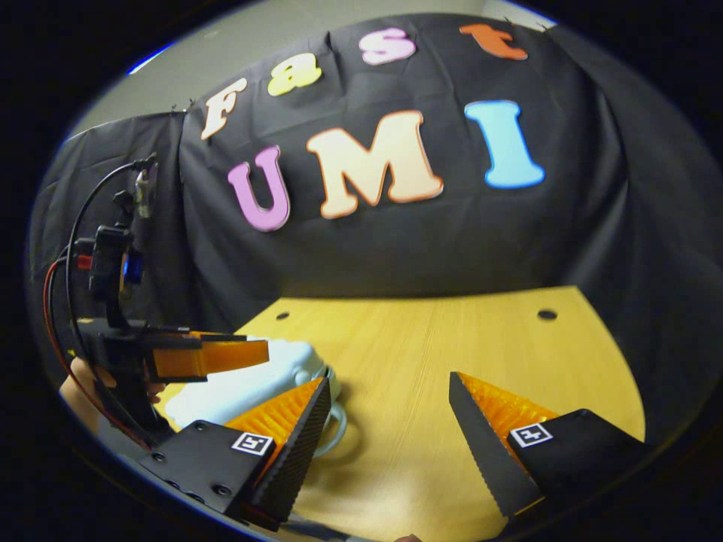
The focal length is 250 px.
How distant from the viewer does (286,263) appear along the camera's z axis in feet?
2.871

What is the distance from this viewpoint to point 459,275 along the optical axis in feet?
2.281

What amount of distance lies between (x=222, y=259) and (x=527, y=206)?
3.957 ft

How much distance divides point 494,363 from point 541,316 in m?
0.231

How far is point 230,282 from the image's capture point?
3.321 feet

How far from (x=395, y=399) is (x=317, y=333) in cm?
36.2

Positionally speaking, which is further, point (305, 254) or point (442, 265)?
point (305, 254)

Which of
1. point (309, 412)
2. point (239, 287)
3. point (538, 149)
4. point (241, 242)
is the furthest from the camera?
point (239, 287)

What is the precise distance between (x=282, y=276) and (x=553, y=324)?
3.071 feet

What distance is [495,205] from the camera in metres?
0.574

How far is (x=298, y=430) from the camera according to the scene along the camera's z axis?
8.2 centimetres

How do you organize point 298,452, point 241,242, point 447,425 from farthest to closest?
point 241,242 → point 447,425 → point 298,452

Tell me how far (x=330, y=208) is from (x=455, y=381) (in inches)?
27.32

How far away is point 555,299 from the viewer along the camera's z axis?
54.5 cm

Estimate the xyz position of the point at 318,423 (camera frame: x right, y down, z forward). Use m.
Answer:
(-0.026, 0.096, 0.108)

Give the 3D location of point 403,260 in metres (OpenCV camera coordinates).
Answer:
(0.128, -0.038, 0.733)

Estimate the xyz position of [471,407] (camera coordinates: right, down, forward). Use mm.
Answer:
(52, 76, 92)

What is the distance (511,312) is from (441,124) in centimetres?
64.6

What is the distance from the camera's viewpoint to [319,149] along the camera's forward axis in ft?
2.237

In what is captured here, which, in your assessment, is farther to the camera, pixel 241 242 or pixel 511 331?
pixel 241 242

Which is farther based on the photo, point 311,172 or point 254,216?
point 254,216

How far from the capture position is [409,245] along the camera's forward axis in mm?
707

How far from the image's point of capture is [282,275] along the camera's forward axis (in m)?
0.920
